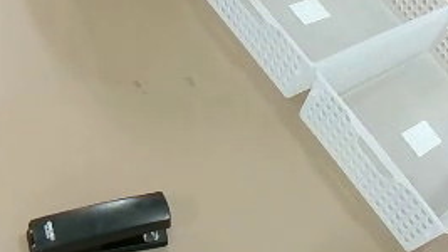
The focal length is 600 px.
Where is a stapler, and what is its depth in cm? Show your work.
Location: (99, 225)
Edge pixels: (27, 241), (169, 217)
Apparent span = √((169 − 27)² + (241 − 217)²) = 144 px
Actual span ≈ 11.6 cm
Distance = focal length × actual span / apparent span = 600 × 11.6 / 144 = 48.3 cm
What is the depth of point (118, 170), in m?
0.55
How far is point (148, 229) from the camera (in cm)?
48.1
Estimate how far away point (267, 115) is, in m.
0.65
